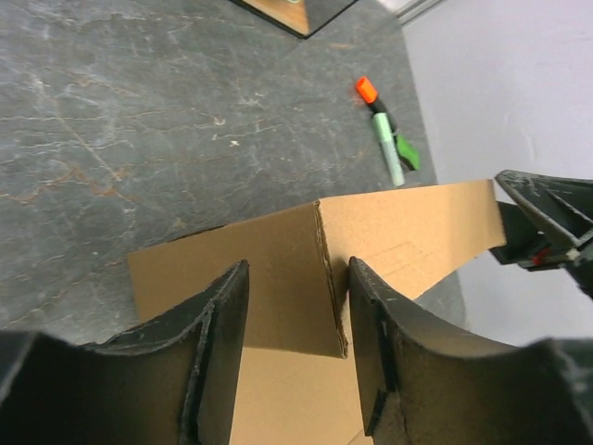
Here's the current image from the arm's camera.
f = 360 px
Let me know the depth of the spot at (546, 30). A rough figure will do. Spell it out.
Twenty-five inches.
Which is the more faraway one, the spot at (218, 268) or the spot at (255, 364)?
The spot at (255, 364).
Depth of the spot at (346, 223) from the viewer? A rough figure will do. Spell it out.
Six inches.
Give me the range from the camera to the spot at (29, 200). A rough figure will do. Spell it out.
Nine inches.
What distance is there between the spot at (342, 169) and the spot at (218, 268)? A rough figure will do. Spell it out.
Thirteen inches.
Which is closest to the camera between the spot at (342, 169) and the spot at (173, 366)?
The spot at (173, 366).
